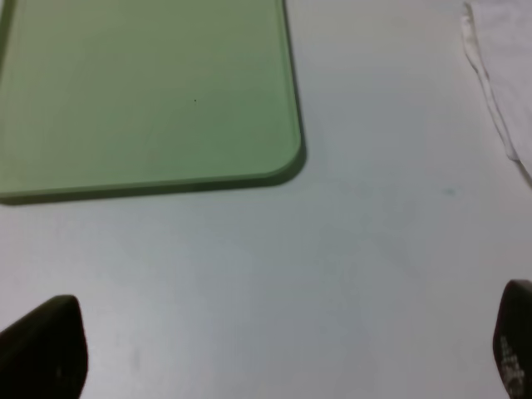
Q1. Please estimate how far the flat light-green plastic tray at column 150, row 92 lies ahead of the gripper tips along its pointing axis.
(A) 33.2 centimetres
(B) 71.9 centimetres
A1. (A) 33.2 centimetres

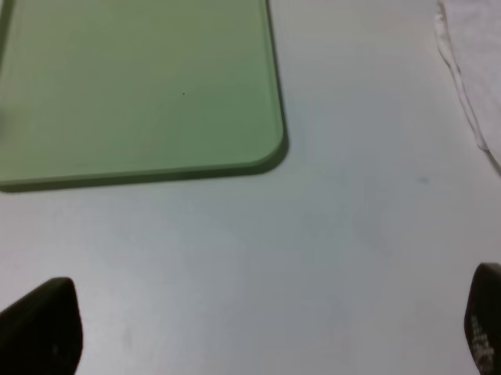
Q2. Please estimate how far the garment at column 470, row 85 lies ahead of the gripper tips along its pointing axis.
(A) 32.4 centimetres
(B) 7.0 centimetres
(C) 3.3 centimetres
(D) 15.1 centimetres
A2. (A) 32.4 centimetres

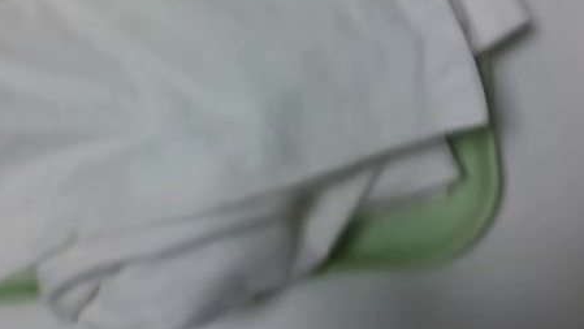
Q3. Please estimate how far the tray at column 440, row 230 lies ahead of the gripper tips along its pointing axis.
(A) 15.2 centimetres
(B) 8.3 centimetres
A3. (A) 15.2 centimetres

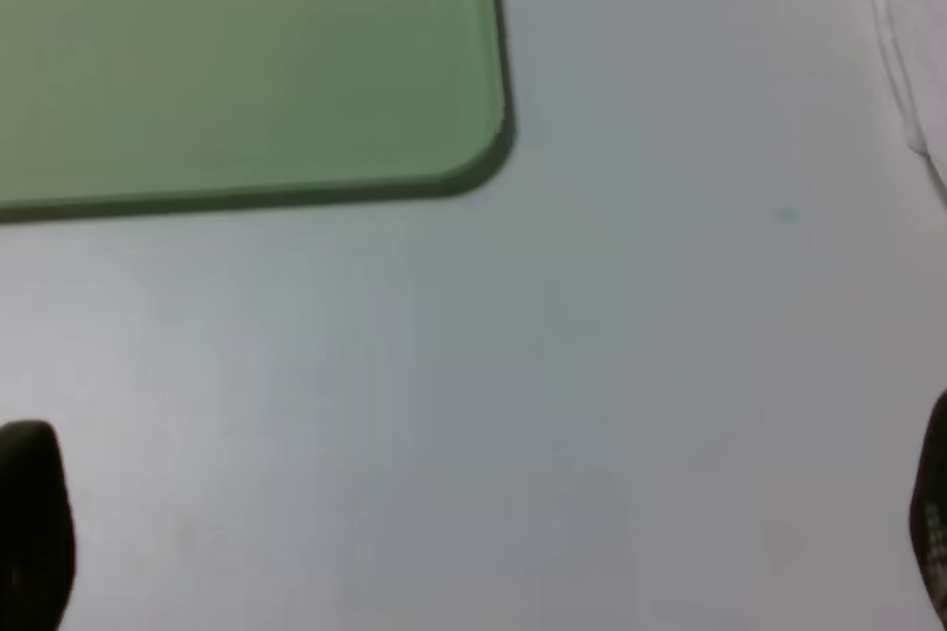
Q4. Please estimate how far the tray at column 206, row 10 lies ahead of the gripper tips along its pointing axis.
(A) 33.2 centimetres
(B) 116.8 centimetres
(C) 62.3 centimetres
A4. (A) 33.2 centimetres

